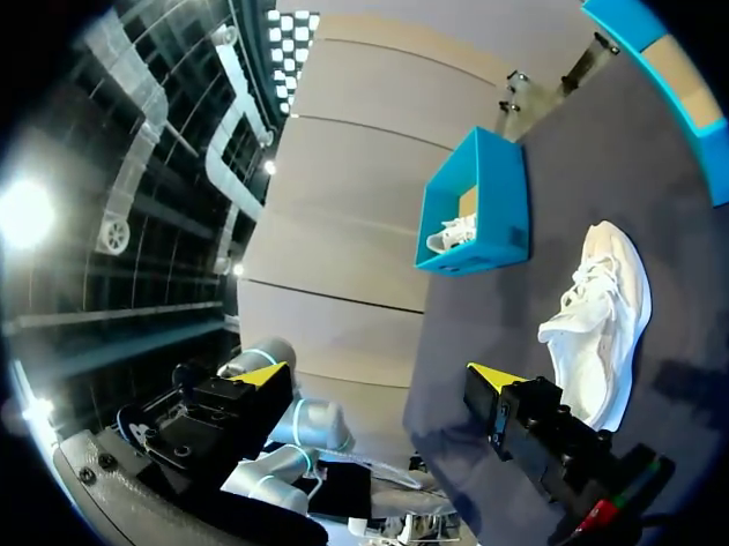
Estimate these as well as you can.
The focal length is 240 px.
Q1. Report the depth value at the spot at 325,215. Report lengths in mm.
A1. 1887 millimetres.

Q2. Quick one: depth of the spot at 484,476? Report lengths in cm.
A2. 34.0 centimetres.

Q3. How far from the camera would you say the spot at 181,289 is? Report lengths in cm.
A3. 469.3 centimetres.

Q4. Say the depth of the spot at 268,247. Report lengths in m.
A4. 1.753 metres.

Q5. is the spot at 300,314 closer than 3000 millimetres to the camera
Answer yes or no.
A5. Yes.

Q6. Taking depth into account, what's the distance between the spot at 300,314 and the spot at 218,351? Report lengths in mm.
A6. 5969 millimetres.

